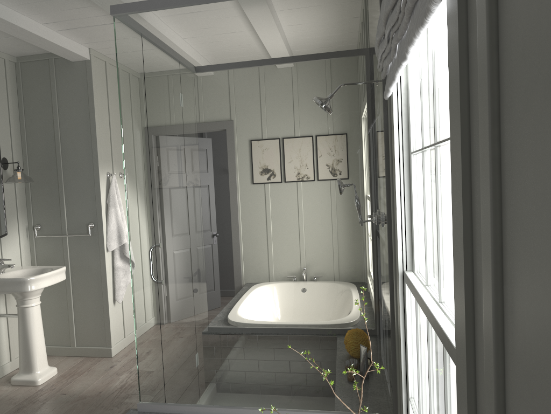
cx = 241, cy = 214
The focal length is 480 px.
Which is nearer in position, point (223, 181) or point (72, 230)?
point (223, 181)

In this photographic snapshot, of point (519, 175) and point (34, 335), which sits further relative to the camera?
point (34, 335)

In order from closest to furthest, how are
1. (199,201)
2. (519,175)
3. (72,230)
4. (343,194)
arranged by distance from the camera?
(519,175) < (343,194) < (199,201) < (72,230)

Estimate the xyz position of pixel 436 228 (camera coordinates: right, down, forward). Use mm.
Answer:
(531, 39, 1303)

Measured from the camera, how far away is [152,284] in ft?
7.33

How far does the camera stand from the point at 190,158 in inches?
84.8

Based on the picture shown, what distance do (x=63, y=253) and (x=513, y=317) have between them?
14.1 ft

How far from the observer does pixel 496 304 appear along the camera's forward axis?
0.62 meters

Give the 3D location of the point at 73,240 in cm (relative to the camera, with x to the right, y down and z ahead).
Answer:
(-155, 24, 437)

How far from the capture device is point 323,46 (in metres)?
2.00

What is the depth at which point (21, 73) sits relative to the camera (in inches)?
172

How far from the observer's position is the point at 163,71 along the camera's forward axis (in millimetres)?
2149

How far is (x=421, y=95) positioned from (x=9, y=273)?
12.0 feet

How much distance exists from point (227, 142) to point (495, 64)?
156 cm

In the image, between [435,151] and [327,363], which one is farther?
[327,363]

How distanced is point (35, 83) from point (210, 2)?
9.40 ft

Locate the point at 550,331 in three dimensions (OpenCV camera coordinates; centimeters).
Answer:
(31, 12, 48)

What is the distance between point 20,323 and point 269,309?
2.62 meters

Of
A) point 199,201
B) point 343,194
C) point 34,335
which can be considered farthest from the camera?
point 34,335

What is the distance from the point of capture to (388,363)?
2035mm

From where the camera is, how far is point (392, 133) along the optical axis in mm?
1751

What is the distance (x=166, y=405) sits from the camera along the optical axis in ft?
7.38

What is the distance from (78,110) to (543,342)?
4.30 m
